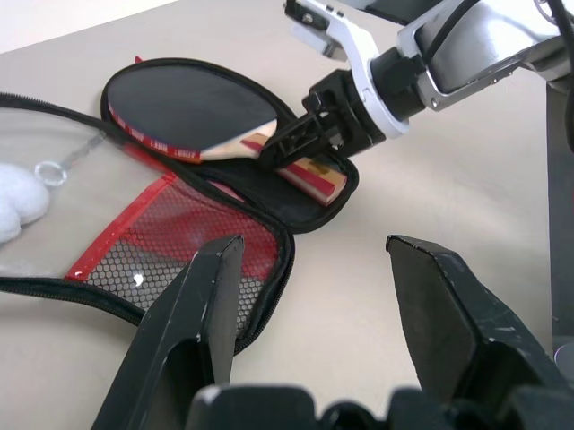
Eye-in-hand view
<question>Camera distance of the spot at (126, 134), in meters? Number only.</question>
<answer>0.297</answer>
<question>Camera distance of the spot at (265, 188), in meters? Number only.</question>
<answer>0.301</answer>
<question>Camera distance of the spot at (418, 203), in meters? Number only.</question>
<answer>0.337</answer>
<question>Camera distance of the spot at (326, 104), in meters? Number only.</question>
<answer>0.253</answer>
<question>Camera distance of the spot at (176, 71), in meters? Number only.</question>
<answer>0.376</answer>
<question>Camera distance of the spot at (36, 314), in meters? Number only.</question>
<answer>0.203</answer>
